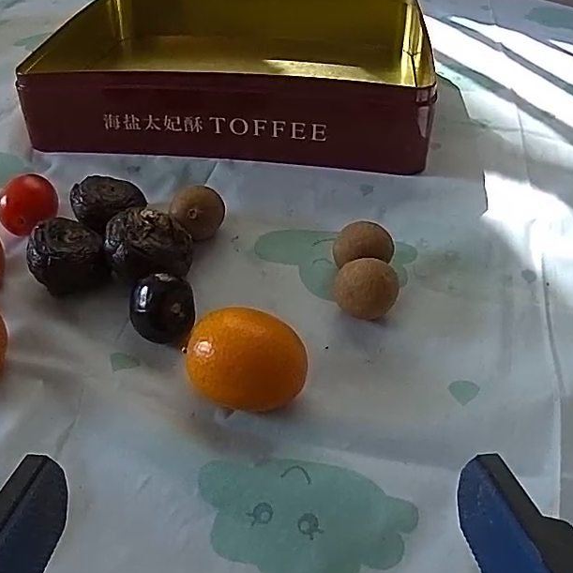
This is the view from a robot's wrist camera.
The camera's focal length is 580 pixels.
Would the centre of the photo get closer to the cherry tomato at column 25, row 200 if the cherry tomato at column 25, row 200 were nudged slightly leftward?
Answer:
no
If the orange at column 245, row 361 and the cherry tomato at column 25, row 200 were swept leftward together in the camera's view, which of the orange at column 245, row 361 or the cherry tomato at column 25, row 200 would be at the back, liable to be bumped from behind?
Answer:
the orange
